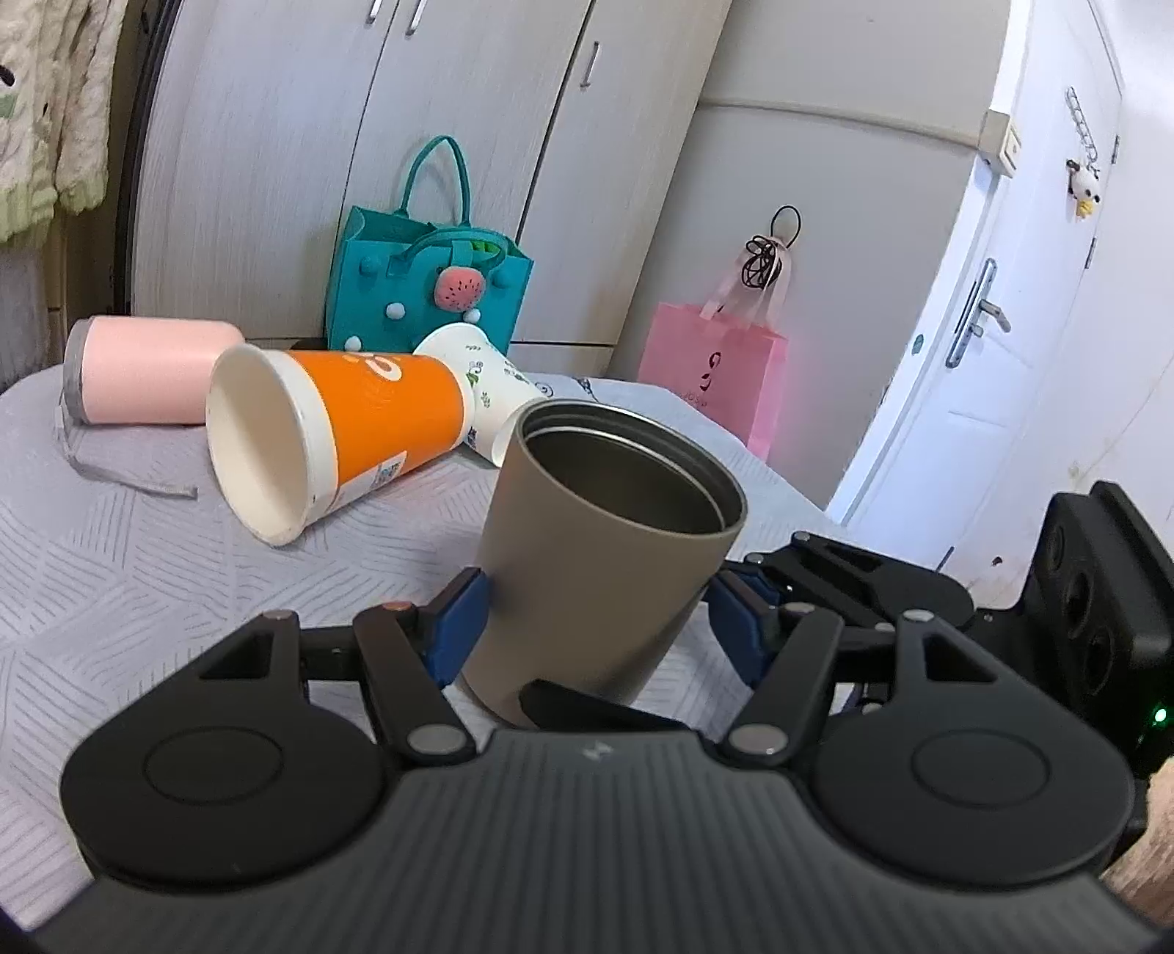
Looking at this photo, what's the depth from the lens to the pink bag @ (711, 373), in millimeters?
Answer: 1029 mm
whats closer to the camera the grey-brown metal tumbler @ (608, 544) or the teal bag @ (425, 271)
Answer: the grey-brown metal tumbler
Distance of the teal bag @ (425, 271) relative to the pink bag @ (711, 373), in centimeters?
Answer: 56.5 cm
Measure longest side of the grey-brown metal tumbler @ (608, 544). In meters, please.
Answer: 0.091 m
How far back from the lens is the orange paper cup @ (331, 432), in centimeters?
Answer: 20.7 cm
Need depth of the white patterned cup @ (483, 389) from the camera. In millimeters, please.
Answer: 324 mm
